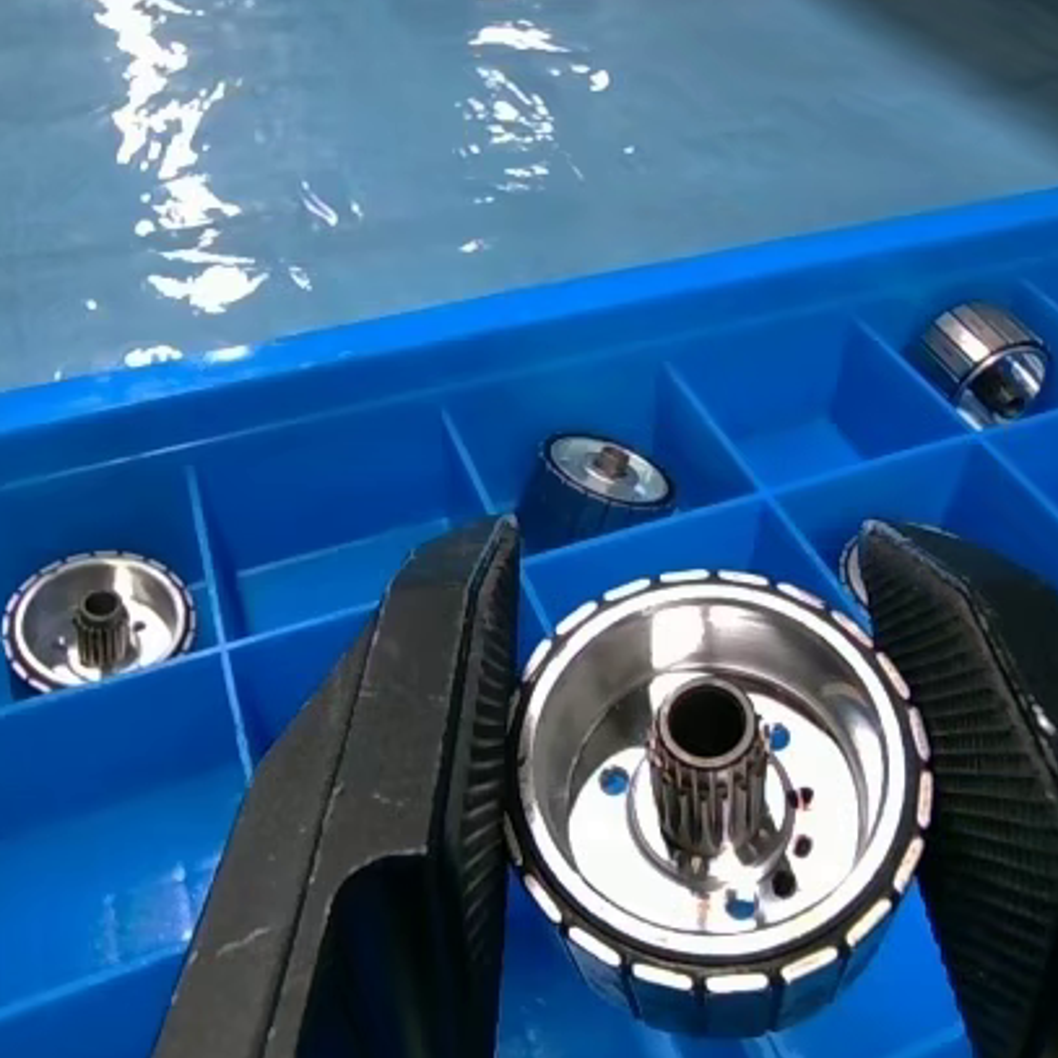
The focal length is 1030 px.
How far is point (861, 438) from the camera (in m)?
0.264
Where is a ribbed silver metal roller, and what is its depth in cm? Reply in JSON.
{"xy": [723, 801], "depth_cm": 7.6}
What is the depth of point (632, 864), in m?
0.080
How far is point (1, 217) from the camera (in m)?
0.353
